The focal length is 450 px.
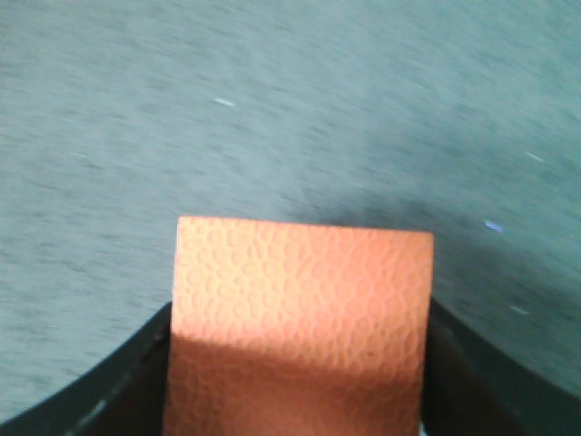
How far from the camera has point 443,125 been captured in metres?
0.228

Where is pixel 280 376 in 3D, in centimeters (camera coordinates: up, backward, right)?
(-3.3, -8.9, -0.1)

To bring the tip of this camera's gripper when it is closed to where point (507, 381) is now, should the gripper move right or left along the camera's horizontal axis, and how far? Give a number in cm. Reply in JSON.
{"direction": "right", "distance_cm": 3.2}

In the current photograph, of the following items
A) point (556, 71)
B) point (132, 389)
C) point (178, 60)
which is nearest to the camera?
point (132, 389)

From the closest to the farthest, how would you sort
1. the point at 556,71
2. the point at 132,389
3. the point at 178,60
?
the point at 132,389, the point at 556,71, the point at 178,60

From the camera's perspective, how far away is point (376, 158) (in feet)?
0.753

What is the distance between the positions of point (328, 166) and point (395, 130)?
0.039 m

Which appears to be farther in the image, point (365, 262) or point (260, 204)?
point (260, 204)

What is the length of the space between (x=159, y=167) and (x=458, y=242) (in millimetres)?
161

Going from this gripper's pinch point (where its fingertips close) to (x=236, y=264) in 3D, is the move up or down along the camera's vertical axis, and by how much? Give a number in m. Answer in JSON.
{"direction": "up", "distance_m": 0.020}

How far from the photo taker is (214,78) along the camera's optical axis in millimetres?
253

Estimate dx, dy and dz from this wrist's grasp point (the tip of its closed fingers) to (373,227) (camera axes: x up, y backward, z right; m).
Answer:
(0.022, -0.106, 0.040)

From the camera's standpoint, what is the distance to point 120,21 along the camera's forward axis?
0.890ft

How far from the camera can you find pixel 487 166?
8.67 inches

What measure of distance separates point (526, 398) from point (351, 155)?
173mm

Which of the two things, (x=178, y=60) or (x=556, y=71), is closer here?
(x=556, y=71)

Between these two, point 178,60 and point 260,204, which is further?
point 178,60

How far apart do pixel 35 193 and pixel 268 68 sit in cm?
14.9

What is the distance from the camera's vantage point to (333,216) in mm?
227

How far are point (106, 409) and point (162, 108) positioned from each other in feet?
0.690

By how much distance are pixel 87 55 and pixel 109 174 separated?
7.8cm

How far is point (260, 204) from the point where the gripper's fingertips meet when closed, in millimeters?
123

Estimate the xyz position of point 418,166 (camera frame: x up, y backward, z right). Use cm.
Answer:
(2.0, -22.5, 6.6)

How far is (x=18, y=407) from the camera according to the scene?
0.230 metres

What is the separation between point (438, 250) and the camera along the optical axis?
0.215 m

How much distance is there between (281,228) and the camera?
93mm

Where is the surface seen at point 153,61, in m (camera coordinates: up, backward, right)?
(0.085, -0.262, -0.078)
